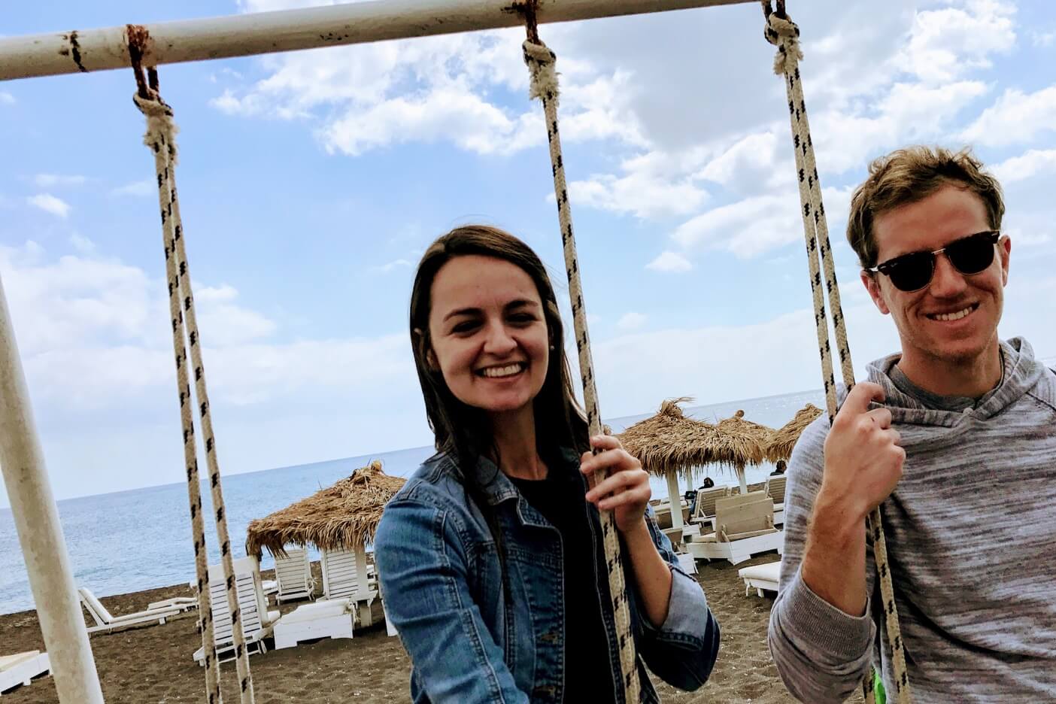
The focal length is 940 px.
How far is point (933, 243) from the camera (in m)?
0.98
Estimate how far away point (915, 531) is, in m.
0.99
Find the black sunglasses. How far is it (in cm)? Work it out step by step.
Position in the image: (926, 262)
Edge pixels: (866, 270), (998, 242)
Span in the image = sqrt((998 - 866)^2 + (270 - 242)^2) = 135 px
True span: about 13.9 cm
Depth = focal length * true span / span in the image = 940 * 13.9 / 135 = 96.8 cm
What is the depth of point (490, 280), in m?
0.88
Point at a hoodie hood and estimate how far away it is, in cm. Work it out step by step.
Position in the image: (982, 409)
Edge pixels: (840, 400), (1042, 373)
Span in the image = sqrt((1042 - 840)^2 + (400 - 373)^2) = 204 px
True span: about 22.5 cm
Depth = focal length * true span / span in the image = 940 * 22.5 / 204 = 103.7 cm
